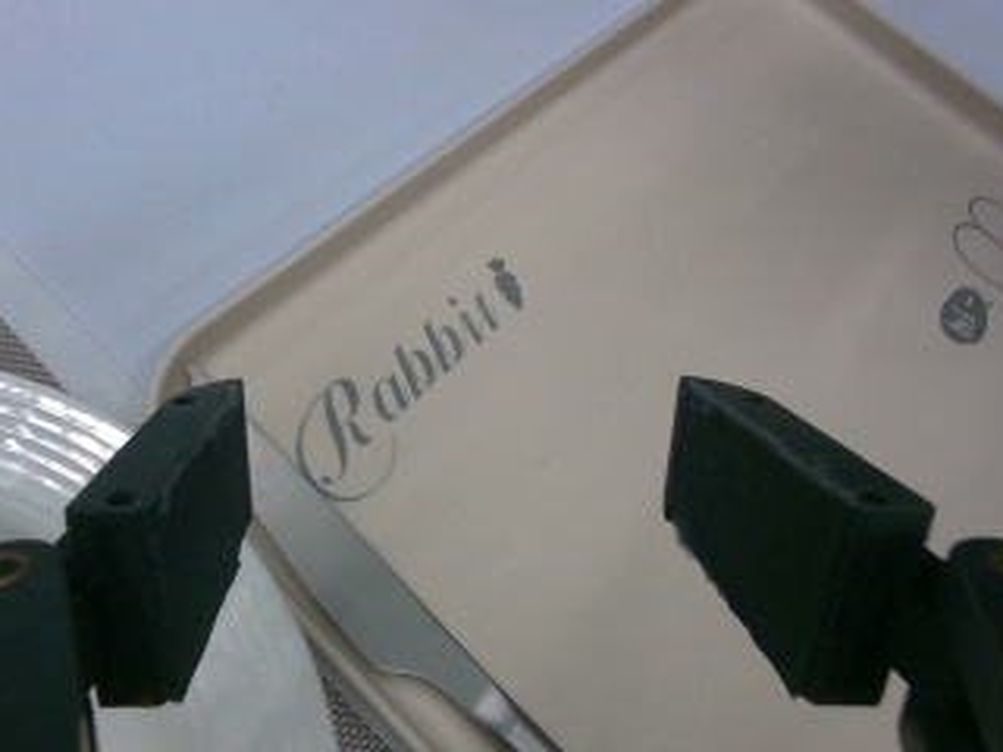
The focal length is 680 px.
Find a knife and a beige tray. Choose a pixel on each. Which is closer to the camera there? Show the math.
Knife: pixel (393, 631), depth ≈ 17.9 cm
Beige tray: pixel (763, 208), depth ≈ 27.3 cm
Comparison: 17.9 < 27.3
Closer: knife
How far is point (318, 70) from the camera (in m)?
0.261
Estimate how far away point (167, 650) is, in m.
0.072
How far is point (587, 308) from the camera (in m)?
0.236
